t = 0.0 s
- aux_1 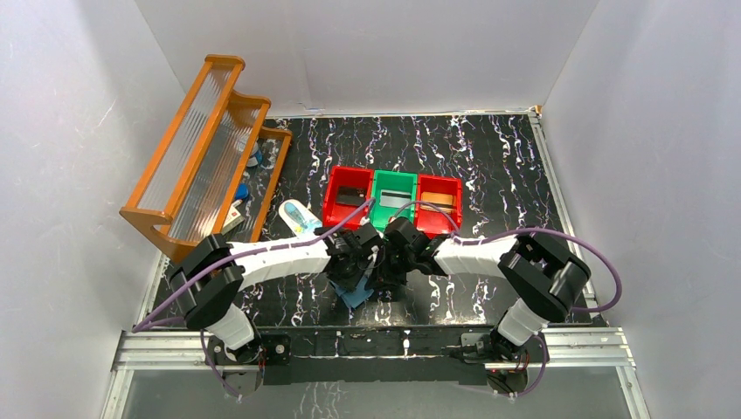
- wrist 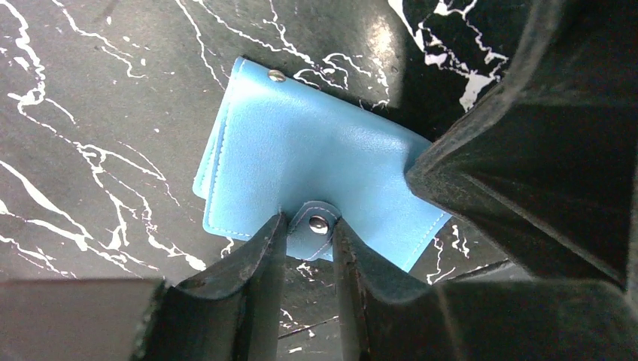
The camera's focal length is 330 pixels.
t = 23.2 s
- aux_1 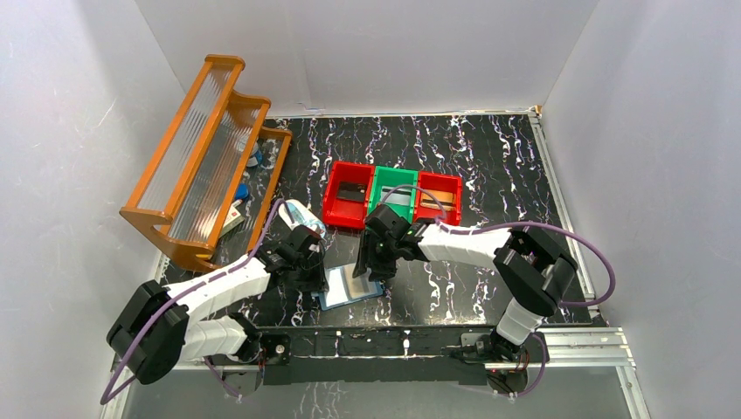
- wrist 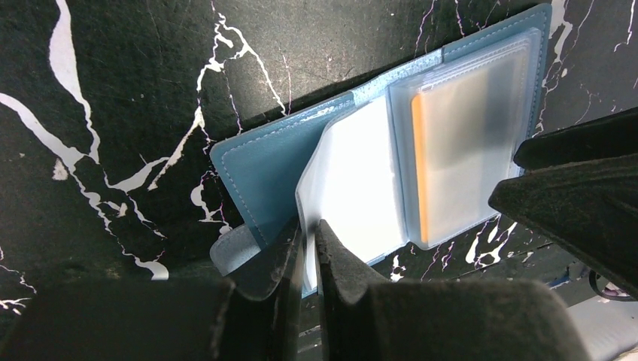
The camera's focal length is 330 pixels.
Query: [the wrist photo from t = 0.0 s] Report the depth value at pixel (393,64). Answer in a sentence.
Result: Pixel (393,64) sits about 0.124 m away.
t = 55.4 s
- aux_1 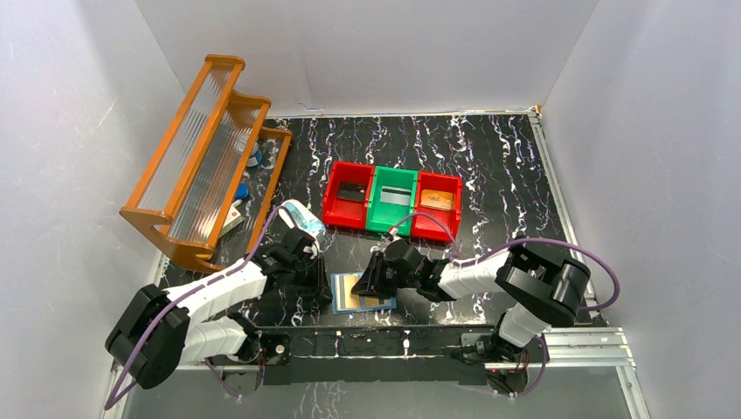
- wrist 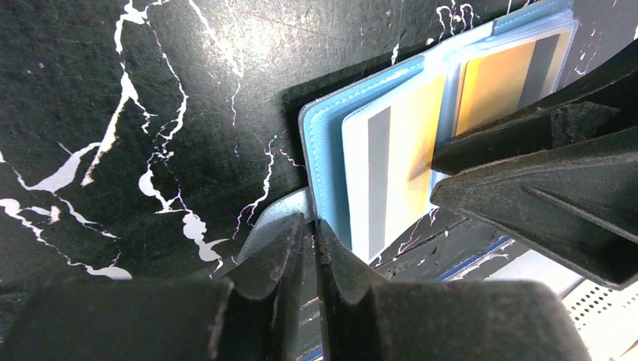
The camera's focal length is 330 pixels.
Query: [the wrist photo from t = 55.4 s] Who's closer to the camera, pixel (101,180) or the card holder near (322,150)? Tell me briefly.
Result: Pixel (101,180), by the look of it.
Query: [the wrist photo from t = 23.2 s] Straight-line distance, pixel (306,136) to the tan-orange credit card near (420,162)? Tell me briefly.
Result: Around 0.053 m, point to point.
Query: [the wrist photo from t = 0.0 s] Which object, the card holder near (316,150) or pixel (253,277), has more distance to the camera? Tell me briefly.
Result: Farther: the card holder near (316,150)
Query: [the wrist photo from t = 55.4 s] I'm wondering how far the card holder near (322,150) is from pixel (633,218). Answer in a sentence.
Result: The distance is about 0.119 m.
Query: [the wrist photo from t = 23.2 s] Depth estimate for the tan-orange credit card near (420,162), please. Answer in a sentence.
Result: I'd estimate 0.144 m.
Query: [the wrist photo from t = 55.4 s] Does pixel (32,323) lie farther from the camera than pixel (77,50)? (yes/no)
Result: No.
